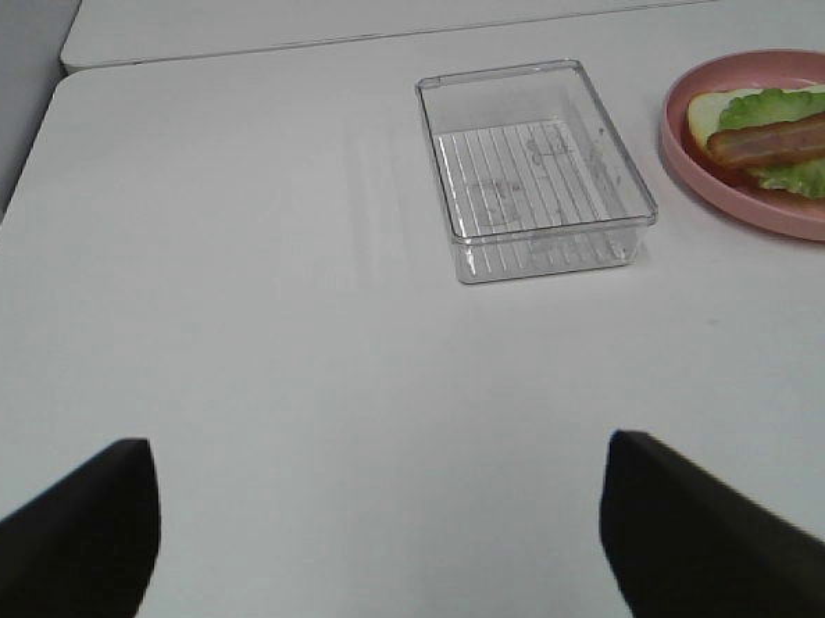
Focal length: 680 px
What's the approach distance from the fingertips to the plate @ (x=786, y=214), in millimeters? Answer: about 349 millimeters
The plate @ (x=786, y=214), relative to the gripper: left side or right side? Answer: right
